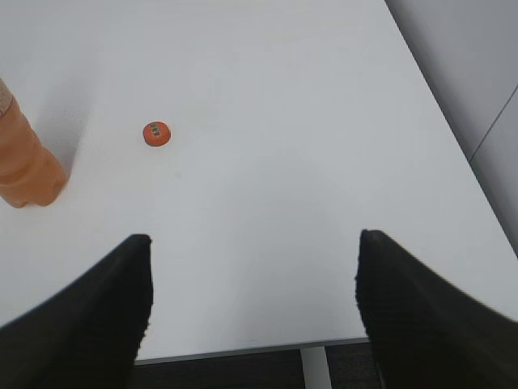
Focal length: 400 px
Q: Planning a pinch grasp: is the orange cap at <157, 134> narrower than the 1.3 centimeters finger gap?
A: no
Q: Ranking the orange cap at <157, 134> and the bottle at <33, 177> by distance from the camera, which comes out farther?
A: the orange cap
